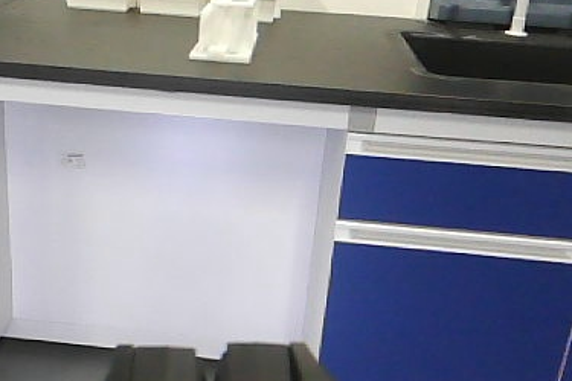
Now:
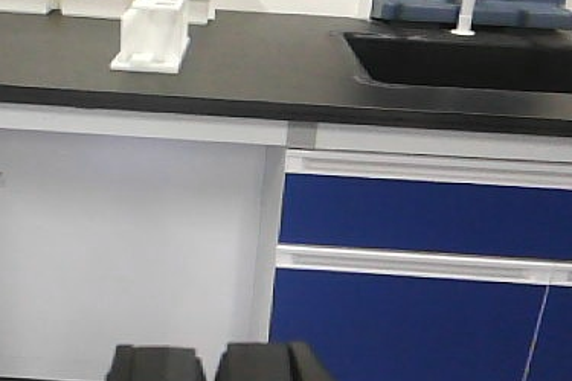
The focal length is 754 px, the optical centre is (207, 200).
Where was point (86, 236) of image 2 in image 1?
[156, 216]
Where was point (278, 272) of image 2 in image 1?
[336, 245]
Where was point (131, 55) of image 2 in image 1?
[208, 46]
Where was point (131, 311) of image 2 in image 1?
[195, 287]
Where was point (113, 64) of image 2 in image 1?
[191, 54]
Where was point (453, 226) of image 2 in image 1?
[501, 207]
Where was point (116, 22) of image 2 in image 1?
[190, 18]
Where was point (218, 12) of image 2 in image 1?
[283, 12]
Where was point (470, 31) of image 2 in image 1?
[523, 32]
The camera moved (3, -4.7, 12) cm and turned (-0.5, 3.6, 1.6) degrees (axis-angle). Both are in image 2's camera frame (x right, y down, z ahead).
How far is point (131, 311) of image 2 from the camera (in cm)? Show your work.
In image 1: (195, 287)
Lens distortion: small
With the camera's turn undone = (195, 287) rotated by (0.5, -3.6, -1.6) degrees = (150, 282)
Shift in y = 282 - 311 = -29 px
Pixels from centre = 282 - 200 = 82 px
Depth = (focal length * move down - pixels from centre * move ahead) / shift = (754 * (-4.7) - 82 * 12) / (-29) = (-3543.8 - 984) / (-29) = -4527.8 / (-29) = 156.1 cm
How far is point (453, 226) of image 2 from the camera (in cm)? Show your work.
In image 1: (501, 207)
Lens distortion: small
With the camera's turn undone = (501, 207) rotated by (0.5, -3.6, -1.6) degrees = (448, 193)
Shift in y = 193 - 226 = -33 px
Pixels from centre = 193 - 200 = -7 px
Depth = (focal length * move down - pixels from centre * move ahead) / shift = (754 * (-4.7) - (-7) * 12) / (-33) = (-3543.8 - (-84)) / (-33) = -3459.8 / (-33) = 104.8 cm
